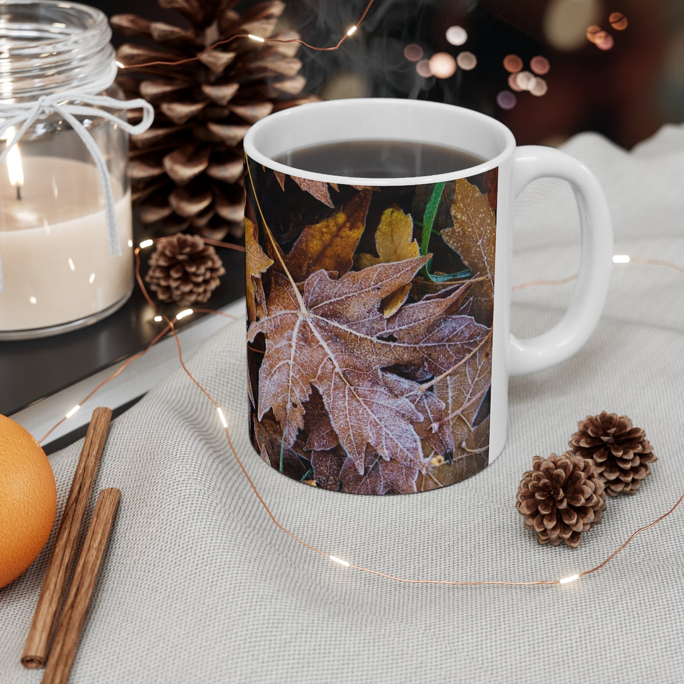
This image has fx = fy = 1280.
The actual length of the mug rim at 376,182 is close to 3.2 inches.
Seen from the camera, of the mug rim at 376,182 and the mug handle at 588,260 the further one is the mug handle.
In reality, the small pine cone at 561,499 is 1.0 inches wide.
